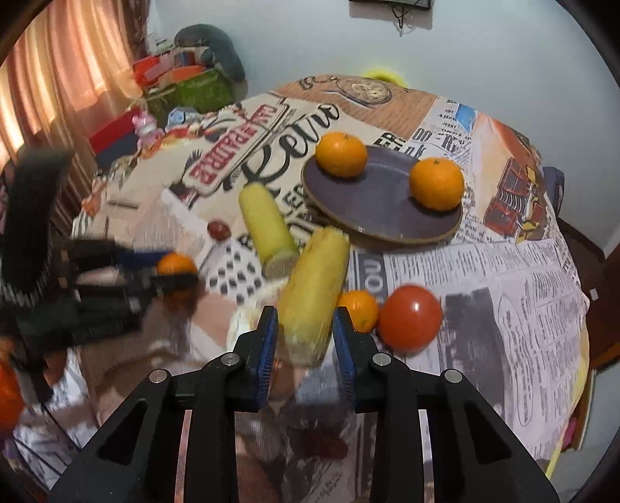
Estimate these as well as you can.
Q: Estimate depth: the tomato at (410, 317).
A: 5.6 inches
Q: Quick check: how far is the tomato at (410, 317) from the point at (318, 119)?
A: 14.1 inches
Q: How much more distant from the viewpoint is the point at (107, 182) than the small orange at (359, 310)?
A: 14.3 inches
